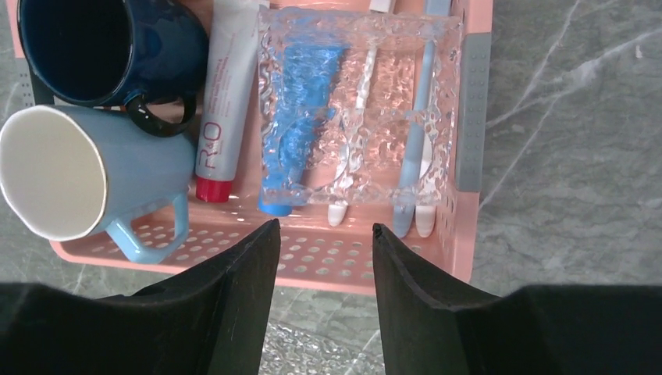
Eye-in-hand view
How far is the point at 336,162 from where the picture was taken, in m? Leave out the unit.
0.272

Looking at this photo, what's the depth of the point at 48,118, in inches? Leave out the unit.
7.6

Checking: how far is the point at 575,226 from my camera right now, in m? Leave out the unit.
0.249

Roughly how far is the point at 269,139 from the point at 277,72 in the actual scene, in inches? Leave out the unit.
2.0

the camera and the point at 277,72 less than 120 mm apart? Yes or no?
no

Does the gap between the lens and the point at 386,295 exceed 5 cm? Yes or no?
yes

